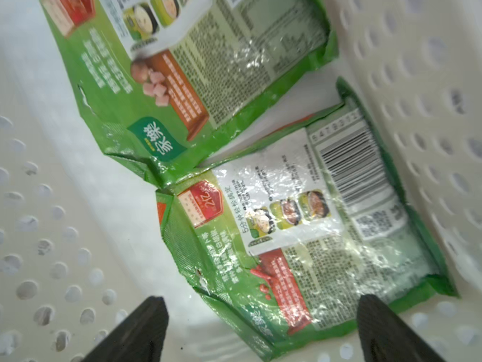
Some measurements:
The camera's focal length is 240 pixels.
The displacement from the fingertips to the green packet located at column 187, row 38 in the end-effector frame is 42 millimeters left, 89 millimeters up and 82 millimeters forward.
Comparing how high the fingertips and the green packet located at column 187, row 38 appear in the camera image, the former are lower.
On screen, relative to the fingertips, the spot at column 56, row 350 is lower.
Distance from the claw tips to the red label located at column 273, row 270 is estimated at 52 millimeters.
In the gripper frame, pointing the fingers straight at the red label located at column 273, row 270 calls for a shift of 6 millimeters right and 29 millimeters down.
